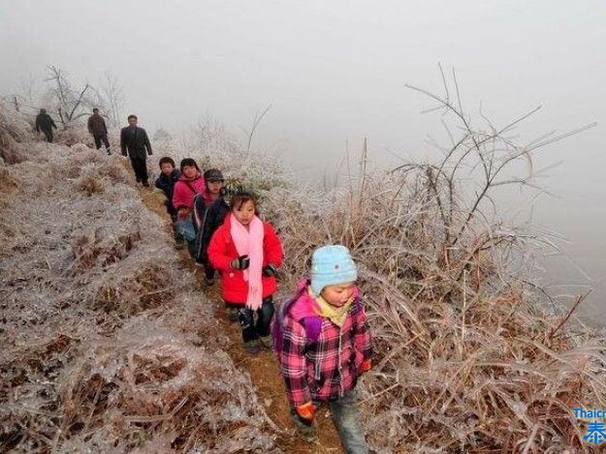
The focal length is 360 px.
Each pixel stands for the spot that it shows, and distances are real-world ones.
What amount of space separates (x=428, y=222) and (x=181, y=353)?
2.85 meters

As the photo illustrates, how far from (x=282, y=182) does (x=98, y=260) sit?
4928 mm

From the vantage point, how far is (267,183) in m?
7.34

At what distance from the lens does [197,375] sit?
2.38m

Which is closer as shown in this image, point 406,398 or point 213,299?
point 406,398

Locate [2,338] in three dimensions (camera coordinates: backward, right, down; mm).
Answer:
(-2517, -2219, 821)

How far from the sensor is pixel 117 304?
10.3 ft

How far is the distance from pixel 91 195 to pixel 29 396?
453cm

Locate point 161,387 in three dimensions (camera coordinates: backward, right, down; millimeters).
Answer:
(-2219, -903, 1022)

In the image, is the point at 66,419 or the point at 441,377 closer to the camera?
the point at 66,419

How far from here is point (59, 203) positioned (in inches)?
205

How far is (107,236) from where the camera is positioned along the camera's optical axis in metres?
3.89

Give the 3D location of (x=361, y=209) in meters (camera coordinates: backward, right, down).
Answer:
(-4.26, 0.68, -0.21)

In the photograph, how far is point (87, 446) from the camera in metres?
1.90

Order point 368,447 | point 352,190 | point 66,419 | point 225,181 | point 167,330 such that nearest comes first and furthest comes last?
1. point 66,419
2. point 368,447
3. point 167,330
4. point 225,181
5. point 352,190

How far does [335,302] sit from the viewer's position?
1.96 meters

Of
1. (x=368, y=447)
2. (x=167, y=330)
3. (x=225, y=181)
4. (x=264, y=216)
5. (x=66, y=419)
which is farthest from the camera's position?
(x=264, y=216)

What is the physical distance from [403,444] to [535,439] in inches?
30.2

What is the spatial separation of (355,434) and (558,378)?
1313 mm

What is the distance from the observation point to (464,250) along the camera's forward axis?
354cm

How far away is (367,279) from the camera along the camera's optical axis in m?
3.52

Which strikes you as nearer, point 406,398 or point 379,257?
point 406,398

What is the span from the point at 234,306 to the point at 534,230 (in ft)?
9.93
